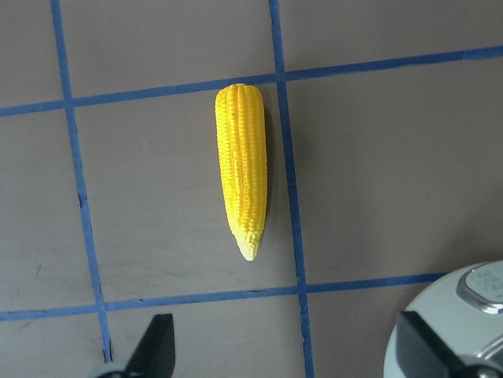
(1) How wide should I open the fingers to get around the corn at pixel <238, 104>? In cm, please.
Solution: about 4.6 cm
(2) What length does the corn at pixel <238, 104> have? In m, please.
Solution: about 0.184 m
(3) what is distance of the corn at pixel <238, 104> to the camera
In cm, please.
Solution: about 36.1 cm
